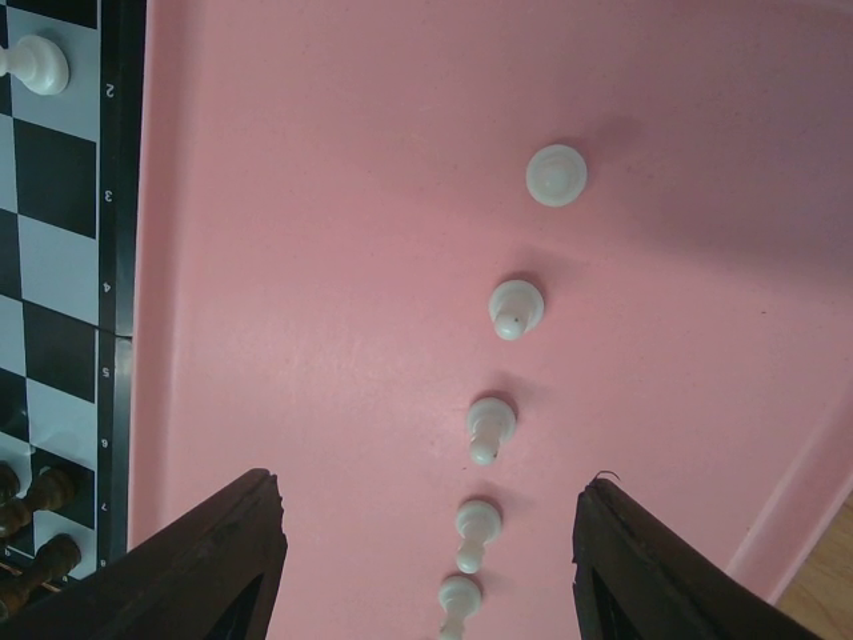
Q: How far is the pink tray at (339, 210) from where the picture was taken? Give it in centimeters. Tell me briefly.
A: The distance between the lens and the pink tray at (339, 210) is 16.0 centimeters.
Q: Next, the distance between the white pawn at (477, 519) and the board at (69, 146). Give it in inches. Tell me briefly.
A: The straight-line distance between the white pawn at (477, 519) and the board at (69, 146) is 7.0 inches.
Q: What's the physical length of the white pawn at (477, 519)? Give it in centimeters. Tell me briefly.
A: At its longest, the white pawn at (477, 519) measures roughly 2.3 centimeters.
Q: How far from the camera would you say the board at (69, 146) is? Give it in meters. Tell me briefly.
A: The board at (69, 146) lies at roughly 0.162 meters from the camera.
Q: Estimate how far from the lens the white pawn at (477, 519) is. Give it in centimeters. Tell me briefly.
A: In camera coordinates, the white pawn at (477, 519) has a depth of 17.6 centimeters.
